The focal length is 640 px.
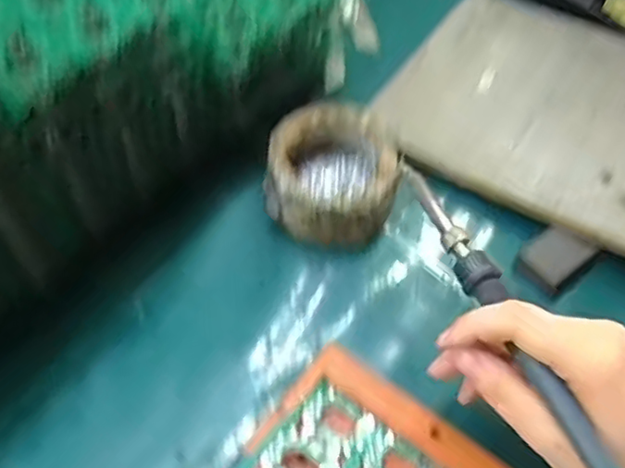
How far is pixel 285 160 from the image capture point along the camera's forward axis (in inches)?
15.80

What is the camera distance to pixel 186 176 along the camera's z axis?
0.43 m

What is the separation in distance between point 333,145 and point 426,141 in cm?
6.5

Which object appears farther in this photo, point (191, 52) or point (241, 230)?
point (241, 230)

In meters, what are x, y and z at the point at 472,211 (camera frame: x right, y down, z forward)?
(0.111, -0.016, 0.441)

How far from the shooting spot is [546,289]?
39.7cm

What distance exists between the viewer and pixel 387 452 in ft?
1.08

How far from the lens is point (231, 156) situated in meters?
0.45

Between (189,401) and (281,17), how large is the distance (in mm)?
234

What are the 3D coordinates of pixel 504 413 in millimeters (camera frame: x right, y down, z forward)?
(88, 82, 291)

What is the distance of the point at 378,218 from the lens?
0.40 metres

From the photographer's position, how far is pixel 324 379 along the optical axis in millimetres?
355

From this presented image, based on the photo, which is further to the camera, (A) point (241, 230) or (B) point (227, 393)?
(A) point (241, 230)

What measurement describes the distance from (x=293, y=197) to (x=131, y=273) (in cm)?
11.2

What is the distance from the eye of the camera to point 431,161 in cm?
44.3

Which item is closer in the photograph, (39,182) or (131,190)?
(39,182)

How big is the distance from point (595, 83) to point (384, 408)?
0.951 feet

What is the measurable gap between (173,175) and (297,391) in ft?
0.56

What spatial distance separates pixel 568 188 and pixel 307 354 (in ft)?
0.67

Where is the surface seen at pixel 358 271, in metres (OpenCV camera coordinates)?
(0.029, 0.024, 0.403)

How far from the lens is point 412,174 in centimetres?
33.4
